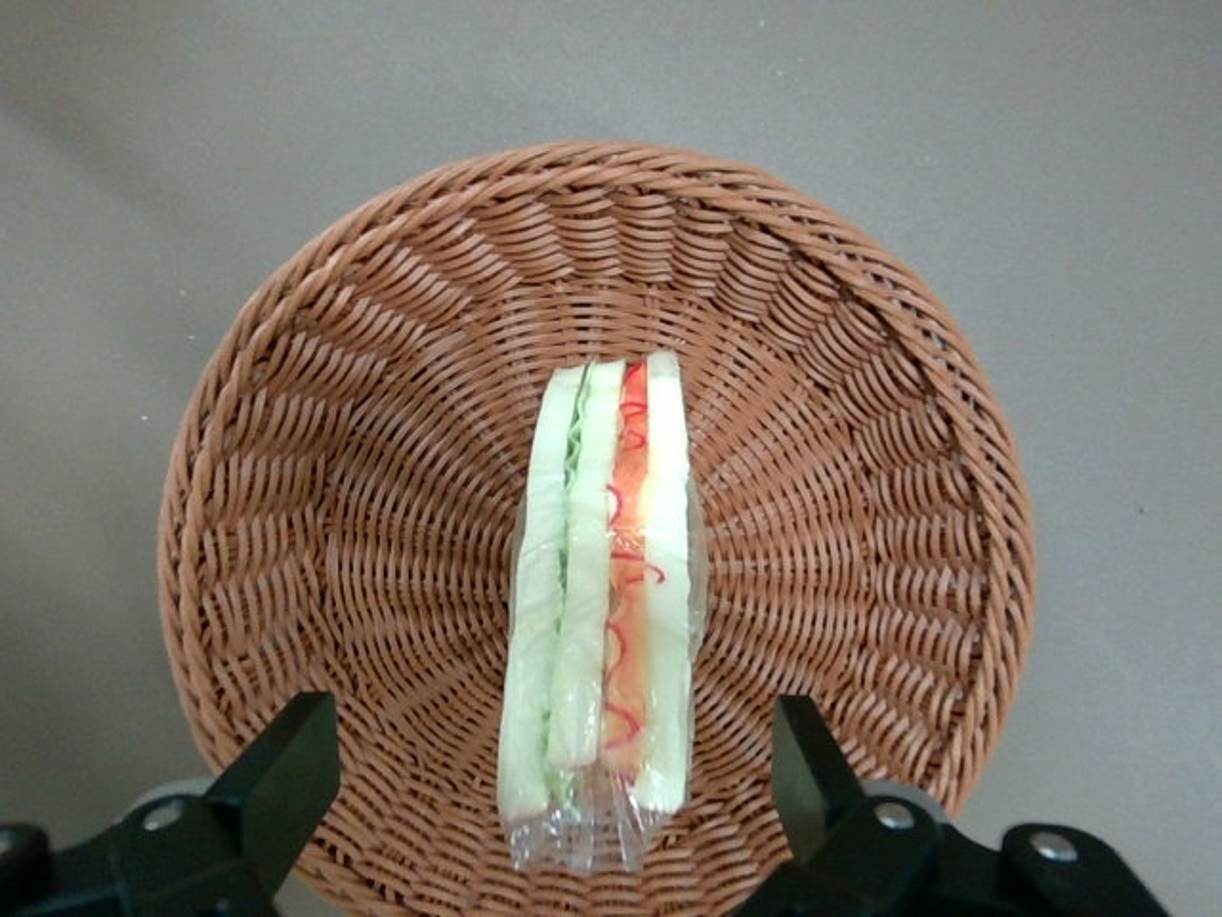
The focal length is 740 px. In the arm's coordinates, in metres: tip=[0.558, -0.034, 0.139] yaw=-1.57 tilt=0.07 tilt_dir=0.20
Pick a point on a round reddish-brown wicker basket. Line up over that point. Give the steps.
Round reddish-brown wicker basket: pixel (346, 480)
Spot straight below the gripper: (569, 666)
Offset right in the image ≈ -0.094 m
Offset up in the image ≈ 0.036 m
Image right, in the arm's axes = (cos(yaw), sin(yaw)) = (cos(-1.57), sin(-1.57)) = (0.001, -1.000)
Image up, in the arm's axes = (-sin(yaw), cos(yaw)) = (1.000, 0.001)
Move = offset right · image right + offset up · image up = -0.094 · (0.001, -1.000) + 0.036 · (1.000, 0.001) = (0.036, 0.094) m
Goal = tip + move = (0.558, -0.034) + (0.036, 0.094) = (0.594, 0.060) m
Distance to move = √(0.036² + 0.094²) = 0.101 m
Already lined up (within 0.02 m)? 0.101 ≥ 0.02, so no
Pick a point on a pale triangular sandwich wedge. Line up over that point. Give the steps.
Pale triangular sandwich wedge: pixel (596, 602)
Spot straight below the gripper: (569, 666)
Offset right in the image ≈ 0.006 m
Offset up in the image ≈ 0.012 m
Image right, in the arm's axes = (cos(yaw), sin(yaw)) = (cos(-1.57), sin(-1.57)) = (0.001, -1.000)
Image up, in the arm's axes = (-sin(yaw), cos(yaw)) = (1.000, 0.001)
Move = offset right · image right + offset up · image up = 0.006 · (0.001, -1.000) + 0.012 · (1.000, 0.001) = (0.012, -0.006) m
Goal = tip + move = (0.558, -0.034) + (0.012, -0.006) = (0.570, -0.040) m
Distance to move = √(0.012² + (-0.006)²) = 0.013 m
Already lined up (within 0.02 m)? 0.013 < 0.02, so yes
